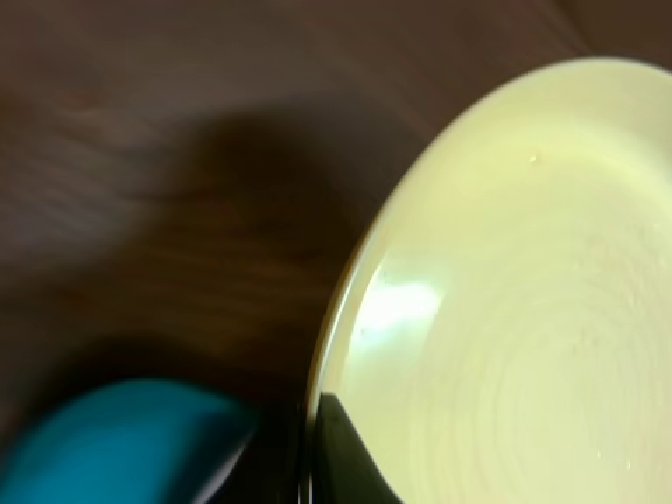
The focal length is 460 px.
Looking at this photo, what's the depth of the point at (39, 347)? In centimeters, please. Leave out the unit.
16.8

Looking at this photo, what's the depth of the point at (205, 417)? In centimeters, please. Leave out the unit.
19.8

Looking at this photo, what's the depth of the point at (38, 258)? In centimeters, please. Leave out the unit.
16.7

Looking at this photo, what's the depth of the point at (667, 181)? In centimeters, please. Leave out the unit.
13.6

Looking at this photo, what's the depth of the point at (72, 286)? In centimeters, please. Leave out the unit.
17.3

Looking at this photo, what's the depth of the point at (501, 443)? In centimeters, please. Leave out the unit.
11.8

